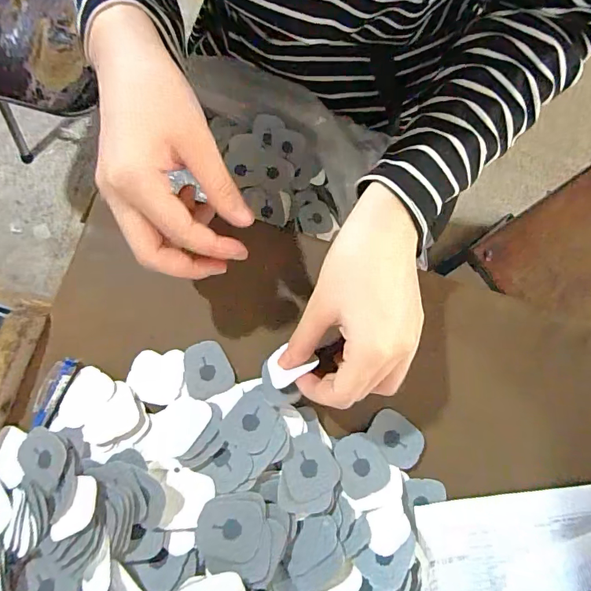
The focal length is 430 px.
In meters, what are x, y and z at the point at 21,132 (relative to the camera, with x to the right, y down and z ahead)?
(-0.676, -0.411, 1.127)

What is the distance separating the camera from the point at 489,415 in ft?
1.000

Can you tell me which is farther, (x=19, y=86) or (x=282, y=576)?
(x=19, y=86)

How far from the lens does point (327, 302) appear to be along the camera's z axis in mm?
273

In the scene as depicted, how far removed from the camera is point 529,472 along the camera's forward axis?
0.298 m

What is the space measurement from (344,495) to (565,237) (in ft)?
1.457

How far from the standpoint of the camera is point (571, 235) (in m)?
0.524

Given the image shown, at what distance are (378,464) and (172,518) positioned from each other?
0.442ft

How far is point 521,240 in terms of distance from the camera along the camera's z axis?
0.534 m

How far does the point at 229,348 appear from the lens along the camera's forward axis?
0.321 m

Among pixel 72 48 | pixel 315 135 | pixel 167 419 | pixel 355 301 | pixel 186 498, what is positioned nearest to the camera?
pixel 355 301

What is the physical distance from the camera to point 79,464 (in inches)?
11.72

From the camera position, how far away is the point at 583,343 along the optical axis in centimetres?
30.0

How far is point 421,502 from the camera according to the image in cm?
30.0

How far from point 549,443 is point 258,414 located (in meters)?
0.207

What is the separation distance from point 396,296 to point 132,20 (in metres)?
0.223

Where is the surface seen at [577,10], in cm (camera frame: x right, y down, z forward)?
(18.8, -19.0, 26.2)

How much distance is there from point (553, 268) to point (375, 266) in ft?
1.254

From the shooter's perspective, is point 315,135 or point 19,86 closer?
point 315,135

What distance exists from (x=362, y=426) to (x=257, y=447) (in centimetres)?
7.4

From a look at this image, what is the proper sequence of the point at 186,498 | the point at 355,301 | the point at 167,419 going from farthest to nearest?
the point at 167,419
the point at 186,498
the point at 355,301

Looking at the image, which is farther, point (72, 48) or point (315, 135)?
point (72, 48)

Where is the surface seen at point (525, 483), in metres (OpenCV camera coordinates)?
(0.162, 0.131, 0.296)
